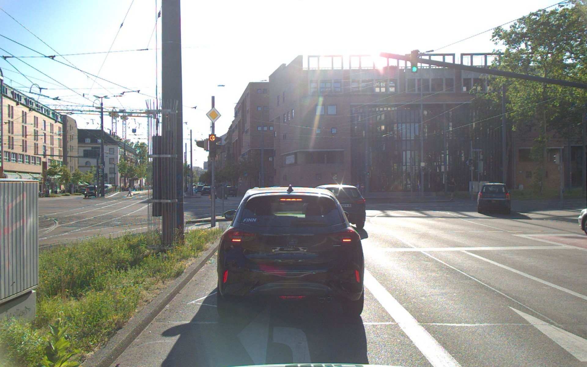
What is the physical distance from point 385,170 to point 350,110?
10.1 metres

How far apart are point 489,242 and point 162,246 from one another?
8379mm

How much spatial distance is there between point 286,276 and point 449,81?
77682 millimetres

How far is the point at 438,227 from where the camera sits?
1792 centimetres

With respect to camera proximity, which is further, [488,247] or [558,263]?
[488,247]

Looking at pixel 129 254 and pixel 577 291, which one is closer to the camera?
pixel 577 291

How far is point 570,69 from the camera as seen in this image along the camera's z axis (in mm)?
41822

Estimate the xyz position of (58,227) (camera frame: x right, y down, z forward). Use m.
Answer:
(-9.99, 1.84, 20.57)

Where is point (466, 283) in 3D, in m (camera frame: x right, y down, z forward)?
(2.63, 1.54, 7.71)

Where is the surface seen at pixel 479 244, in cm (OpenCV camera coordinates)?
(471, 157, 1283)

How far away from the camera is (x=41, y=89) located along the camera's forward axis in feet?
67.8

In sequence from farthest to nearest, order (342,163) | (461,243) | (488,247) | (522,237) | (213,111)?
(342,163), (213,111), (522,237), (461,243), (488,247)

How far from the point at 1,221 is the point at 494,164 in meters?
76.1

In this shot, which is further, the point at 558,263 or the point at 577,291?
the point at 558,263

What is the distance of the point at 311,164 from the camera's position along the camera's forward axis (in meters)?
74.7

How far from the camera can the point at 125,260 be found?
31.0 feet

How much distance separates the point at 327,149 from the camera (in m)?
74.7

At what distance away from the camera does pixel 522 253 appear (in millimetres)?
10995

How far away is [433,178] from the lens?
234 feet

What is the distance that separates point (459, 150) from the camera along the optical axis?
7165 cm

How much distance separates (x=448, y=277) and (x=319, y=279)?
375cm

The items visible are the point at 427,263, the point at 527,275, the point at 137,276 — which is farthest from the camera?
the point at 427,263

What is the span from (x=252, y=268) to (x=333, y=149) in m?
69.8
